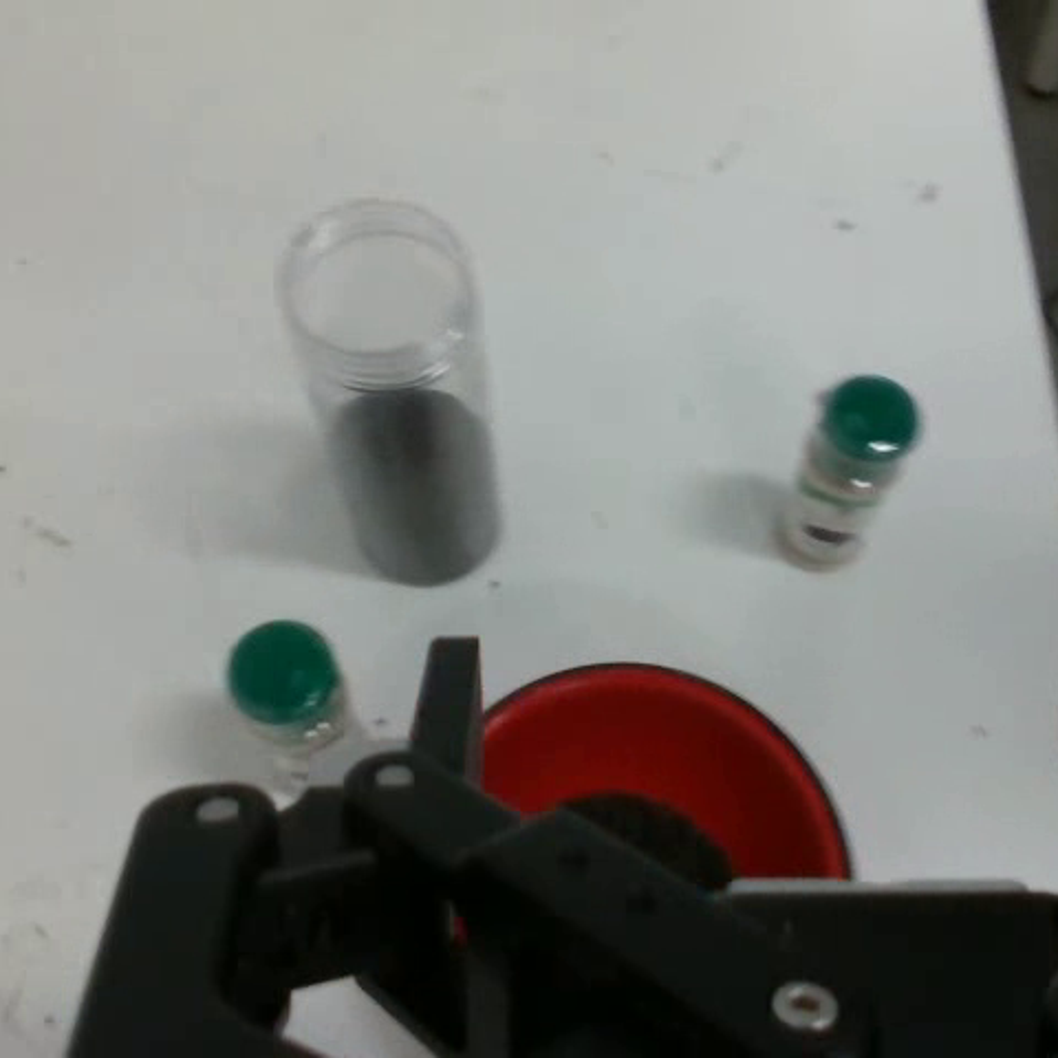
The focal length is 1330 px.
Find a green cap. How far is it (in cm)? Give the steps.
Position in the image: (283, 677)
Edges: (228, 672), (336, 672)
Apparent size = 336 - 228 = 108 px
Real size ~ 3.5 cm
Depth = focal length * real size / apparent size = 1330 * 3.5 / 108 = 43.1 cm
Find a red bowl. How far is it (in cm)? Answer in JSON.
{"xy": [655, 732], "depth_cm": 50.8}
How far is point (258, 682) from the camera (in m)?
0.443
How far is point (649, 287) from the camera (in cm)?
63.8
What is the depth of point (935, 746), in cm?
54.1
